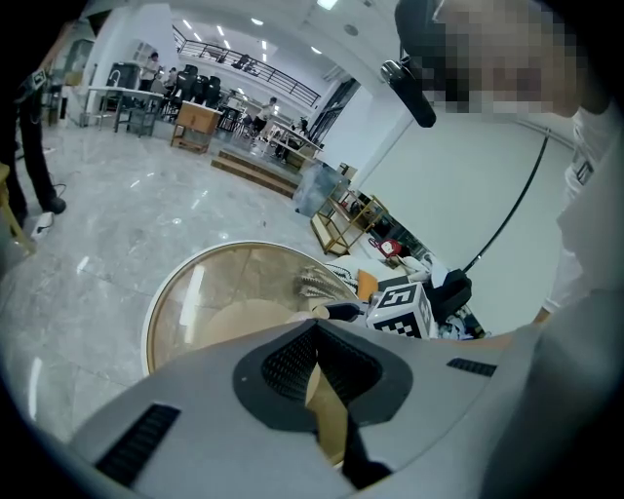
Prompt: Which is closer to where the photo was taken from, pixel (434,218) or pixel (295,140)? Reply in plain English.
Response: Of the two, pixel (434,218) and pixel (295,140), the one nearest the camera is pixel (434,218).

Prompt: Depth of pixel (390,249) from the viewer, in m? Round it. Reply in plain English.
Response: Pixel (390,249) is at a depth of 1.5 metres.

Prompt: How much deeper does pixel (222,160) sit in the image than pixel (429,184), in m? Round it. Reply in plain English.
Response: With pixel (429,184) set to zero depth, pixel (222,160) sits at 0.6 metres.

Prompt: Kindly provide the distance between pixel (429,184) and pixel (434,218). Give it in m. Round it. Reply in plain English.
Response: A straight line from pixel (429,184) to pixel (434,218) would be 0.4 metres long.

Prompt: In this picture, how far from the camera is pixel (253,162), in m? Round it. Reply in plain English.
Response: From the lens, pixel (253,162) is about 2.2 metres away.

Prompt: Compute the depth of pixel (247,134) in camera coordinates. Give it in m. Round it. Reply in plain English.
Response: The distance from the camera to pixel (247,134) is 3.8 metres.

